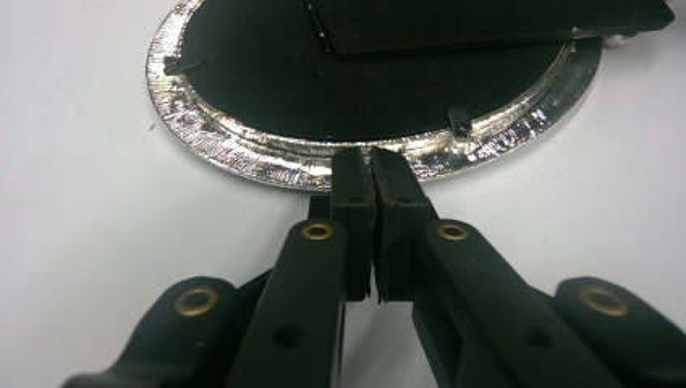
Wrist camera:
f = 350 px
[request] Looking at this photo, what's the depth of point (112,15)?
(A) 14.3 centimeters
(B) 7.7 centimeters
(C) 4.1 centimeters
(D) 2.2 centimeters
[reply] A
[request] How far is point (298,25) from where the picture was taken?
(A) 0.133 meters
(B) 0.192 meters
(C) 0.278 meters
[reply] A
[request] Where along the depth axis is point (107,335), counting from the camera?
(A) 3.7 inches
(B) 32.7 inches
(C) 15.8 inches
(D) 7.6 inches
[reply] A
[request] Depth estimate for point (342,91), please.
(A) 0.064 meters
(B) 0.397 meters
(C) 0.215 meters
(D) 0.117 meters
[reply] D
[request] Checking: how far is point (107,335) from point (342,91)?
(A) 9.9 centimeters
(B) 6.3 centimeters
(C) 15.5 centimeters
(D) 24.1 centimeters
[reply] A
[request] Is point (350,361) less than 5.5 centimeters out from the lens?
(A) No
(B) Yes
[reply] A
